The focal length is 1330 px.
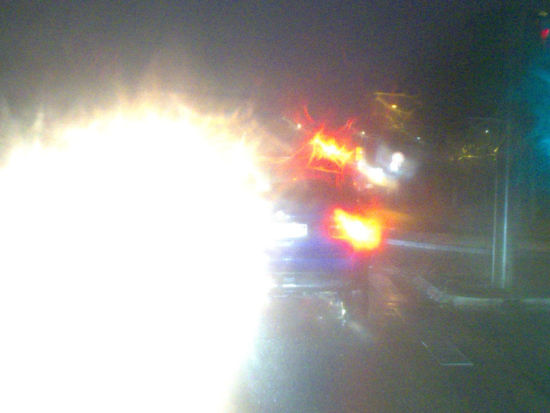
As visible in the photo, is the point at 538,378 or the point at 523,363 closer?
the point at 538,378

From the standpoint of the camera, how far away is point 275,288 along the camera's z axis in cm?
1235

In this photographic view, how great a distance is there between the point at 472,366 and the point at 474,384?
2.91 feet

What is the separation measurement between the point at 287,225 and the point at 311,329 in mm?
984

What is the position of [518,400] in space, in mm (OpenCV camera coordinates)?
(1601, 1269, 8738)

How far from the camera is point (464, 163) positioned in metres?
65.2

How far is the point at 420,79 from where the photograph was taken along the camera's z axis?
214 ft

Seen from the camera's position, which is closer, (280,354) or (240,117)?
(280,354)

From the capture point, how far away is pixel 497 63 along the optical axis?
16.7 metres

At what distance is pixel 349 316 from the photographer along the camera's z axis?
485 inches

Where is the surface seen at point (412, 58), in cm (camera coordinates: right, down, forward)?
(676, -719, 6508)

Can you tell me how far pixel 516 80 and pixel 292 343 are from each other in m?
5.95

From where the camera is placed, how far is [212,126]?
12360 mm

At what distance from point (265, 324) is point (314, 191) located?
130 cm

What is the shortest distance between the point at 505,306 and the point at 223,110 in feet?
16.3

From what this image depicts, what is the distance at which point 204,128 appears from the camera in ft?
40.4

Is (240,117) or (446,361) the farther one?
(240,117)

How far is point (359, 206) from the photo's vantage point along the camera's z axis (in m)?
12.4

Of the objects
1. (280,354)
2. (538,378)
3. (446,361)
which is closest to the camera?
(538,378)

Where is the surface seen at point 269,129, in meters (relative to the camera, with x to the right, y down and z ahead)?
(-0.05, -0.71, 12.36)

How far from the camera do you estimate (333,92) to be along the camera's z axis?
12378mm

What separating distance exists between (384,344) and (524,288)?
492cm

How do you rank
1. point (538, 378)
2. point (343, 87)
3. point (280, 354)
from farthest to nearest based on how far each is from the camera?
1. point (343, 87)
2. point (280, 354)
3. point (538, 378)
